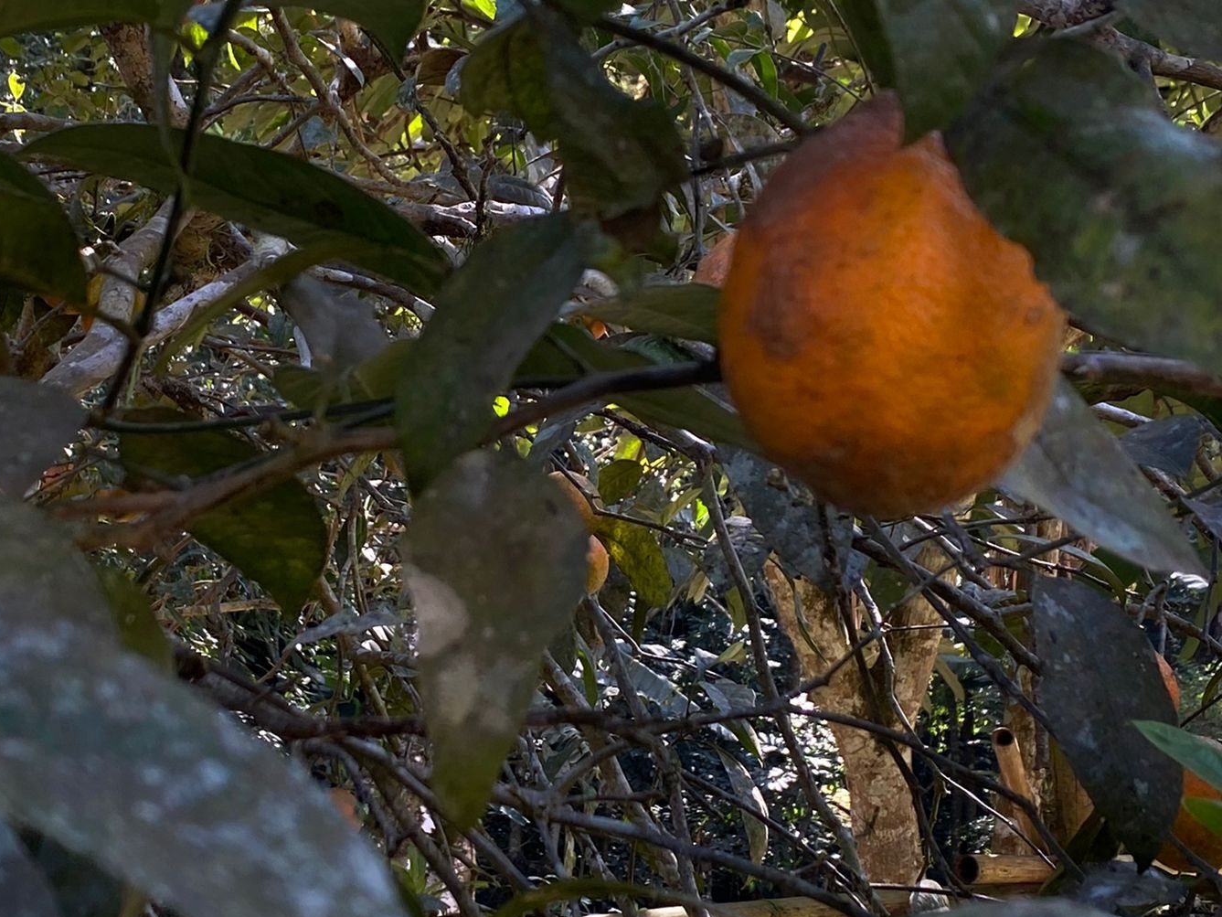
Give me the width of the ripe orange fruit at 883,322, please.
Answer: 7 cm
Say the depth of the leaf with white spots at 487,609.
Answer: 43 cm
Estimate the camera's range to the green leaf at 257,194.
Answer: 51 cm
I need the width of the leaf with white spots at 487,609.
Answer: 3 cm
